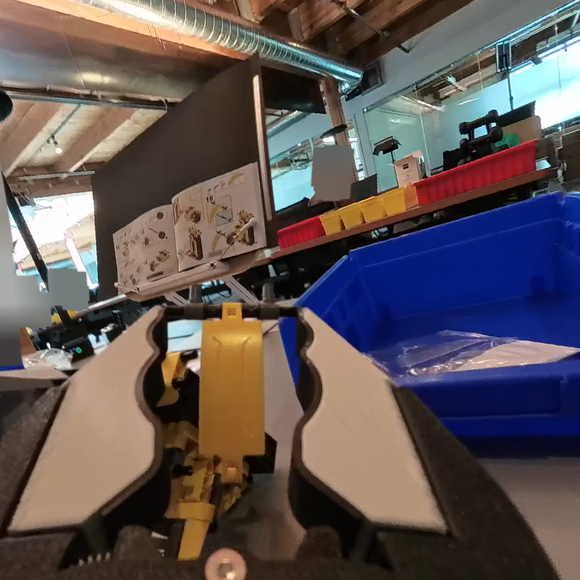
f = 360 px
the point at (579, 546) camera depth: 0.15m
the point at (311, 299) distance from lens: 0.31m
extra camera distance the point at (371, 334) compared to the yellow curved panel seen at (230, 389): 0.33m
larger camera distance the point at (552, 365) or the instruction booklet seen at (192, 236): the instruction booklet seen at (192, 236)
